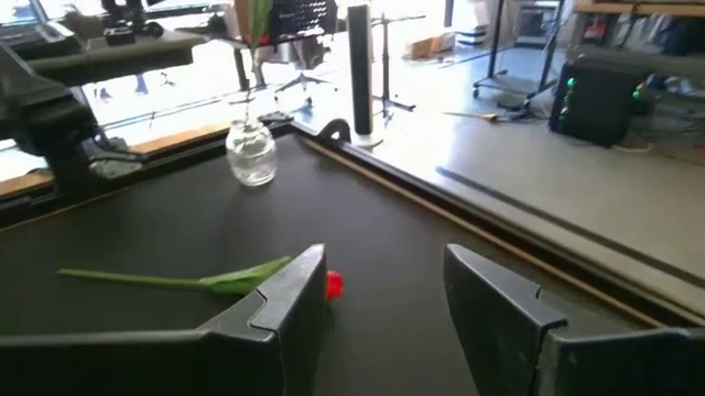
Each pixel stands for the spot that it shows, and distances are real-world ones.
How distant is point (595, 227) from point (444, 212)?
1746 millimetres

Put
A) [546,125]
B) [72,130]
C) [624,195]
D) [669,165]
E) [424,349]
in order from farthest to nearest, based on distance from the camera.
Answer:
[546,125] > [669,165] > [624,195] > [72,130] > [424,349]

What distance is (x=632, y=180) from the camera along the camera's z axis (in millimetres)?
2174

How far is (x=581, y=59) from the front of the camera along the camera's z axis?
249.3cm

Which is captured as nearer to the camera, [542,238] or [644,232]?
[542,238]

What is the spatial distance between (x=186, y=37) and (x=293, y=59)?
2.59 metres

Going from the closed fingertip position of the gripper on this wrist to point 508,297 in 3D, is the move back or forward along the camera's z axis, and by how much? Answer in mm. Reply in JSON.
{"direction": "back", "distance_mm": 38}

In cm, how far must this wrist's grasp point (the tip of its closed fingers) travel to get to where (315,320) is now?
3.4

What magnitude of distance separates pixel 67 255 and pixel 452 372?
1.526 ft

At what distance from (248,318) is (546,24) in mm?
5214

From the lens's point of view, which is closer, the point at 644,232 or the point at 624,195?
the point at 644,232

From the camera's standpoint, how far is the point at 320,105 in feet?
11.12

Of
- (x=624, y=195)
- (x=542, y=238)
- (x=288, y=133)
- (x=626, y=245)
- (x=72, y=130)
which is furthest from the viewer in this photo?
(x=624, y=195)

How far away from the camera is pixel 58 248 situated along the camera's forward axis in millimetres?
450

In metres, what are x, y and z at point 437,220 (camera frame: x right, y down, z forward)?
(0.101, 0.029, 0.466)

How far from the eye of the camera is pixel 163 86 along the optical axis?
3.46m

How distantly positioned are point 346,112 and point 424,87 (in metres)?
1.11

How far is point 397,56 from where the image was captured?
4.70 m

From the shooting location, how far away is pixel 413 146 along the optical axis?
8.877 ft

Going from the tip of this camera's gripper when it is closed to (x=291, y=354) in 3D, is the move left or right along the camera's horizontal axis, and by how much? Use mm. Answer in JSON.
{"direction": "left", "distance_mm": 23}

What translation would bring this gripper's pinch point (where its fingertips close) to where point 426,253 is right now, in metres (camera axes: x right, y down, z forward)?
(0.067, 0.046, 0.306)

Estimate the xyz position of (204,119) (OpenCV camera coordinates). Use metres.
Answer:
(-1.339, -0.678, 3.066)

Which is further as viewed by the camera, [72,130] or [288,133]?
[288,133]

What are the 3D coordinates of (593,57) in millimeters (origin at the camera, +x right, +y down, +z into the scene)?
(1607, -970, 2448)

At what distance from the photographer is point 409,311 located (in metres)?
0.35

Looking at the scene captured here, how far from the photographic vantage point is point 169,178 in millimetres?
596

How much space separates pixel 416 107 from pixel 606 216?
194.3 centimetres
